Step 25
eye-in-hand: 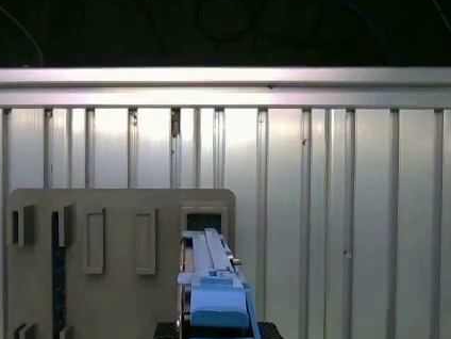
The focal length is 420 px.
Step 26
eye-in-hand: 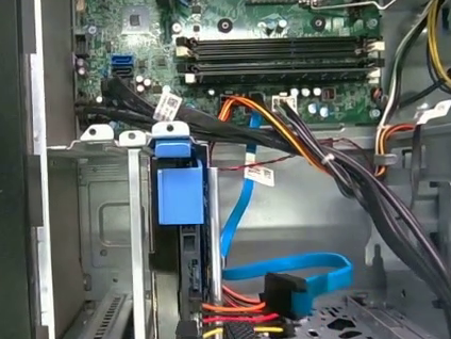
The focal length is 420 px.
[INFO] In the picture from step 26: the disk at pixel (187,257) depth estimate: 20.3 centimetres
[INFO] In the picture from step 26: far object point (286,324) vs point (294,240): point (294,240)
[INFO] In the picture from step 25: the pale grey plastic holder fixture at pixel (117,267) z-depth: 37.3 centimetres
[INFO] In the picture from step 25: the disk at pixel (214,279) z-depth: 14.4 centimetres
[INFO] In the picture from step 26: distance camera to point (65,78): 29.3 centimetres
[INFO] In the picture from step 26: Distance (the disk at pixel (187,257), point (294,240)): 18.3 centimetres
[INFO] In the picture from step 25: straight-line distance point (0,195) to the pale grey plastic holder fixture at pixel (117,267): 13.1 centimetres
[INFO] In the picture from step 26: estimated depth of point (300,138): 29.5 centimetres
